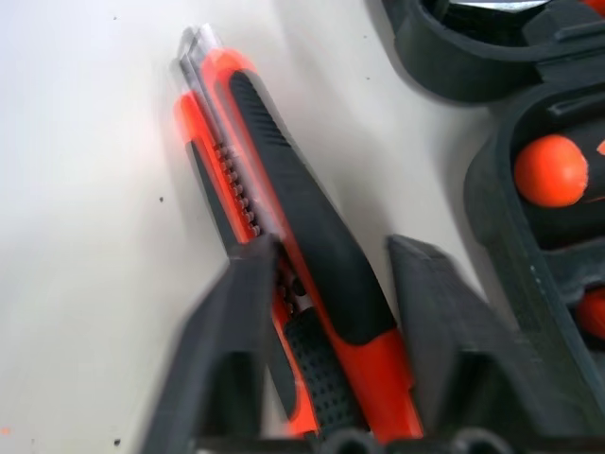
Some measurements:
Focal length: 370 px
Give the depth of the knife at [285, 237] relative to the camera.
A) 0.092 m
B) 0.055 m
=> A)
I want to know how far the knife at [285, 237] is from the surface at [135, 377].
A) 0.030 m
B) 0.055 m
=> B)
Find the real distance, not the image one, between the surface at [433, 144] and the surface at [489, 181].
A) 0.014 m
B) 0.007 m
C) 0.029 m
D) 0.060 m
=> C)
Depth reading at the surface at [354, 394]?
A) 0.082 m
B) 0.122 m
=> A)
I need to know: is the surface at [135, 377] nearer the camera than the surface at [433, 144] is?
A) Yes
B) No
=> A)
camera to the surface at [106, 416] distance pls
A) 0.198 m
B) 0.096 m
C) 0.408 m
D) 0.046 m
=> B)
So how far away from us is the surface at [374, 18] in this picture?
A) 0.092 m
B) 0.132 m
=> B)
